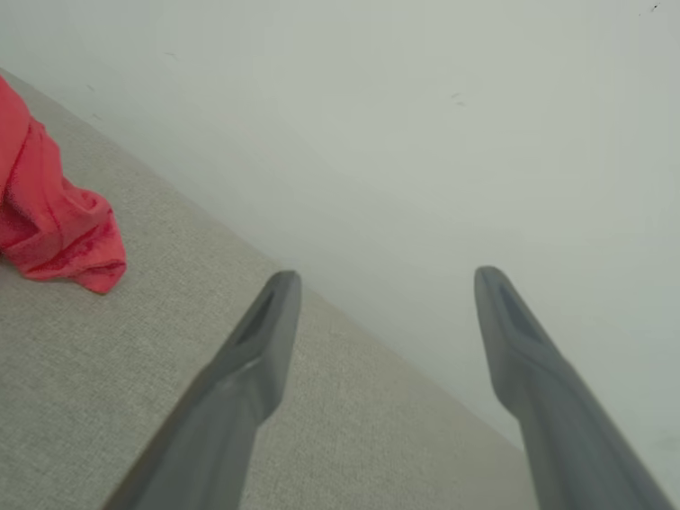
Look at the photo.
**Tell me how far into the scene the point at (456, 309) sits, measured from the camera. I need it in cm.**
67.5 centimeters

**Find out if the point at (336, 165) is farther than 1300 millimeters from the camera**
no

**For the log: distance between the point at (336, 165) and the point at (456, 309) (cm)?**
28.7 centimeters

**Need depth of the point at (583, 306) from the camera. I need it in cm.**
64.6 centimeters

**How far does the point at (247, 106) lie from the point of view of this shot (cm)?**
59.8 centimeters

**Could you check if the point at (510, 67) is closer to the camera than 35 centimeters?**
no

